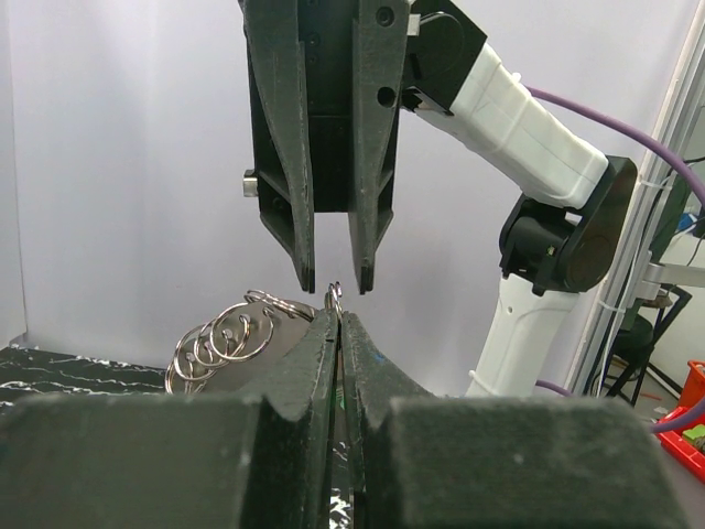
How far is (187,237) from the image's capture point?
74.0 centimetres

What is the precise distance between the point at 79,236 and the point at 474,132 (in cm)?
70.9

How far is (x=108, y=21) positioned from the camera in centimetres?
63.9

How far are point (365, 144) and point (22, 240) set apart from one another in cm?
83.5

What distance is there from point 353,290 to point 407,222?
0.153 meters

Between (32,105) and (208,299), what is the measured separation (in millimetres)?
422

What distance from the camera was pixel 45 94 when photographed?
2.240 feet

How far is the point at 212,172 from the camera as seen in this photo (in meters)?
0.700

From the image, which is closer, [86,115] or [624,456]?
[624,456]

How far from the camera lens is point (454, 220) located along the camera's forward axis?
0.715 m

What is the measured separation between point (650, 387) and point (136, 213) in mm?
3124

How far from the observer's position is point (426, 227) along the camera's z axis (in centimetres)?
72.1

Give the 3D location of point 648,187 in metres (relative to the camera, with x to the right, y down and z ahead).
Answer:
(0.474, -0.125, 0.665)

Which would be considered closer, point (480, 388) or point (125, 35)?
point (480, 388)

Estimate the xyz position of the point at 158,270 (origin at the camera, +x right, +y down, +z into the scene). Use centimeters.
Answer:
(-33.0, 0.4, 76.3)

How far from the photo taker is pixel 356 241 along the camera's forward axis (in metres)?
0.168

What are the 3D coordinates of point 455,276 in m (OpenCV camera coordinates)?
(0.192, 0.014, 0.747)

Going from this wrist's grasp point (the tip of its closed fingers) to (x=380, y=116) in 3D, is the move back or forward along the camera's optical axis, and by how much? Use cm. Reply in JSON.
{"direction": "forward", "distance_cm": 2.7}

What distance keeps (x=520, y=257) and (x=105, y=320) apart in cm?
73.3

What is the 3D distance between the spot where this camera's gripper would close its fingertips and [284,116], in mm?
86

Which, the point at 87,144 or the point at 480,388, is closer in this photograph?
the point at 480,388

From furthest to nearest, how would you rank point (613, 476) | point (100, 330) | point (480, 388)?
point (100, 330), point (480, 388), point (613, 476)

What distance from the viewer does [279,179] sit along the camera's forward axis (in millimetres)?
206

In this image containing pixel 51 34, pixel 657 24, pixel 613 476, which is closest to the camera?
pixel 613 476

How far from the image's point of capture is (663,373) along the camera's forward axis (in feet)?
9.087

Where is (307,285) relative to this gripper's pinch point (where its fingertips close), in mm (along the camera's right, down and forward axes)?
(-12, -12, 11)

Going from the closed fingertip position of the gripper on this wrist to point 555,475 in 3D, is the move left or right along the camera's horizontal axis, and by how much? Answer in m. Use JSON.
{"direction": "right", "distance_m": 0.017}
